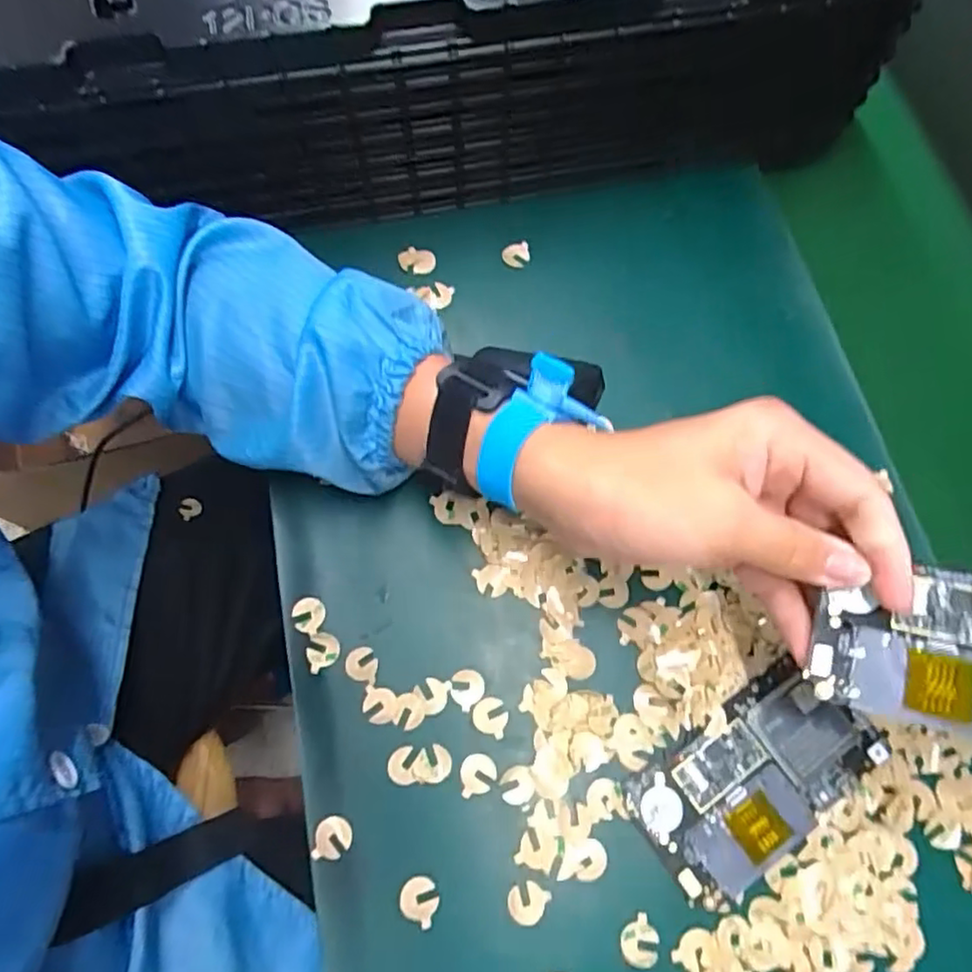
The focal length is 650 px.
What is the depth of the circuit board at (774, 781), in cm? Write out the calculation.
Edge pixels: (683, 891), (871, 722)
Physical size ≈ 12.4 cm
Size in the image = √((871 - 683)² + (891 - 722)²) = 253 px
Depth = focal length × physical size / size in the image = 650 × 12.4 / 253 = 31.9 cm
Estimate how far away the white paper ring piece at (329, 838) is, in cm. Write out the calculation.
Edge pixels: (332, 815), (332, 861)
Physical size ≈ 2.2 cm
Size in the image = 861 - 815 = 46 px
Depth = focal length × physical size / size in the image = 650 × 2.2 / 46 = 31.1 cm
